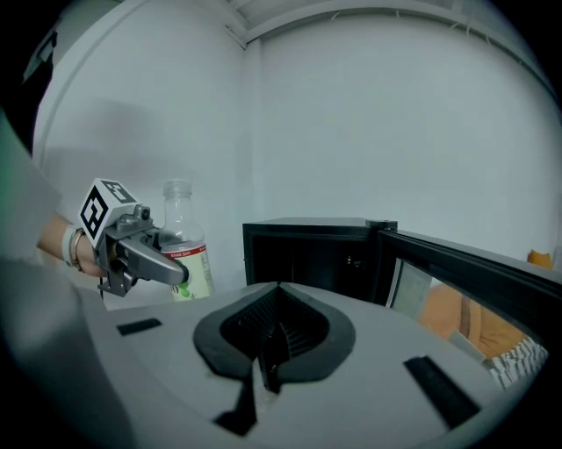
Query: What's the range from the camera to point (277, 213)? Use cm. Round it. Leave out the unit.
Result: 73
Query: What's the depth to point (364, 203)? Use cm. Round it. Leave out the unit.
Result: 54
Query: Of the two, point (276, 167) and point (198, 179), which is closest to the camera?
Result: point (198, 179)
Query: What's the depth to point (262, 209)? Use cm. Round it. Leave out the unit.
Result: 76
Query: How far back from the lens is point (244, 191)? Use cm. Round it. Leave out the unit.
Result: 78
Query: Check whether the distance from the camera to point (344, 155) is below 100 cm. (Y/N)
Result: Y
